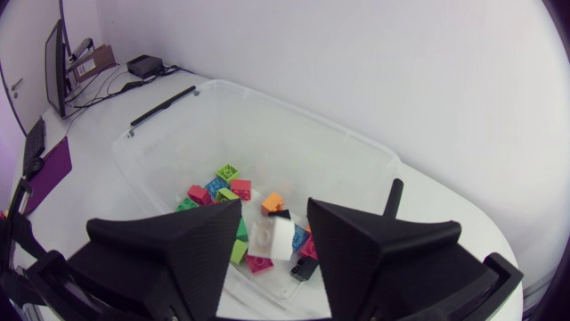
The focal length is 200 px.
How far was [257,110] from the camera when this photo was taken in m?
0.26

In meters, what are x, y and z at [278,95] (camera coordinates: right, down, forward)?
(0.004, -0.155, 0.563)

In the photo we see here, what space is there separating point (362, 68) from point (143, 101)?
2.191 feet

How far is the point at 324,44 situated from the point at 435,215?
44.7 cm

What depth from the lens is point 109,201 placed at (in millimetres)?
306

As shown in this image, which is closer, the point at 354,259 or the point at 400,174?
the point at 354,259

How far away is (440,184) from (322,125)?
0.40m

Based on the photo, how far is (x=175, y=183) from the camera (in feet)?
0.94

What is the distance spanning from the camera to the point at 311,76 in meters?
0.47

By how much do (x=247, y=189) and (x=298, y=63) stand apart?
12.93 inches

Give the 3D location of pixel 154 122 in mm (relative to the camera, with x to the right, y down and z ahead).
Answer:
(-154, -35, 221)

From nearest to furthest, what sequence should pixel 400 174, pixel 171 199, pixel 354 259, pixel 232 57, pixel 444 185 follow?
pixel 354 259 → pixel 400 174 → pixel 171 199 → pixel 444 185 → pixel 232 57

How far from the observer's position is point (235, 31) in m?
0.51

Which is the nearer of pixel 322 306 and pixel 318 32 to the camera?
pixel 322 306

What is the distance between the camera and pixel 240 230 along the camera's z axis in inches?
10.55

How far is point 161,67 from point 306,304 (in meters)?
0.96

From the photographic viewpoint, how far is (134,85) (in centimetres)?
65.4

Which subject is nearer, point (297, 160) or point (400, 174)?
point (400, 174)

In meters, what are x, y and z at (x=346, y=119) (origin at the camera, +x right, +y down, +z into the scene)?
(0.174, -0.075, 0.480)

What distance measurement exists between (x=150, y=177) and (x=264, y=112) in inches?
7.16

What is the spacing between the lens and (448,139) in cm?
33.4

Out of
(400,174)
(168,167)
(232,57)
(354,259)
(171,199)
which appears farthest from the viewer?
(232,57)

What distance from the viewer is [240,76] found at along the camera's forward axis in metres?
0.60
